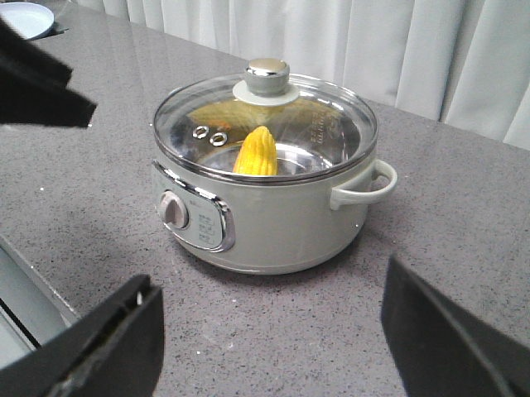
Operator: Does moving the round knob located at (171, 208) a short way to the right in the image take it farther from the corn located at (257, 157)?
[a] yes [b] no
Robot: b
Operator: A gripper sweeps horizontally across the image from the right edge to the left edge. Which does it pass first, the corn or the round knob?
[a] the corn [b] the round knob
Robot: a
